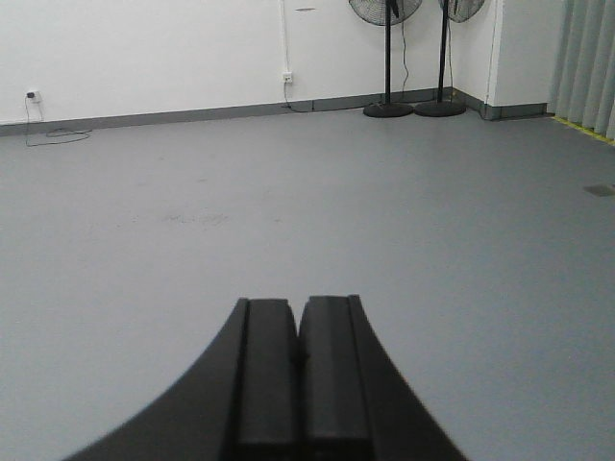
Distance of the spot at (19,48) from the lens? 3.49 meters
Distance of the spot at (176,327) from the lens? 1.50 meters
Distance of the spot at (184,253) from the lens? 1.92 meters
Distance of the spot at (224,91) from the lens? 3.72 meters
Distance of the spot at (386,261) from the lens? 1.77 meters
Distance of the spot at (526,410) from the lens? 1.15 meters
